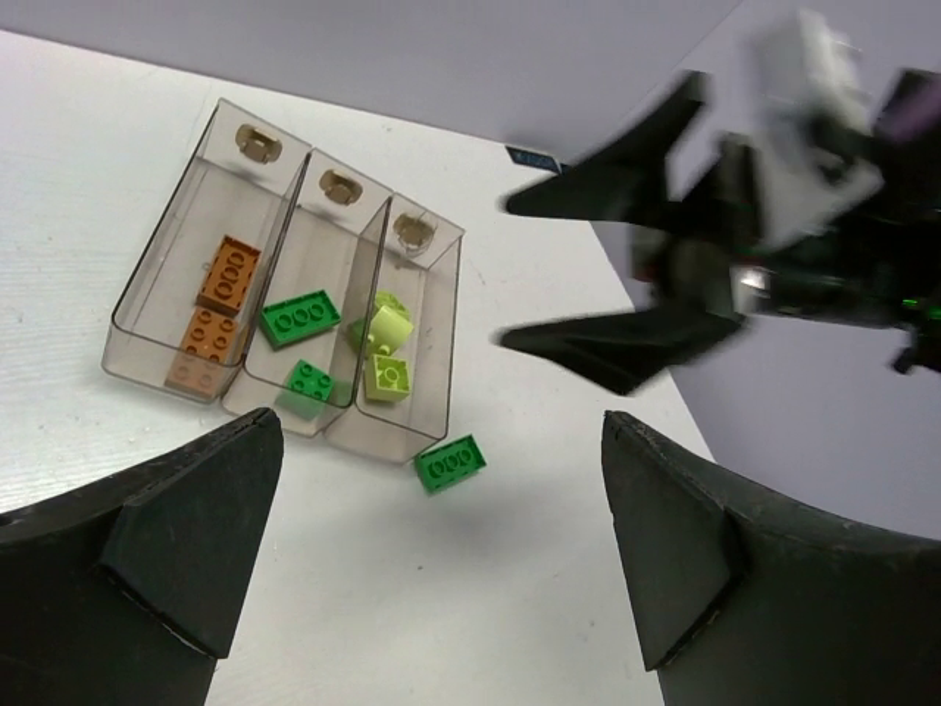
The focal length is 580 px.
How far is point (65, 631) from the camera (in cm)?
6.9
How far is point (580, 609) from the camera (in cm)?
51.0
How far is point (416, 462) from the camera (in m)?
0.477
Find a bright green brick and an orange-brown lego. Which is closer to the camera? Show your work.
Bright green brick: pixel (443, 466), depth ≈ 48.7 cm
Orange-brown lego: pixel (227, 283), depth ≈ 44.0 cm
Comparison: 44.0 < 48.7
Answer: orange-brown lego
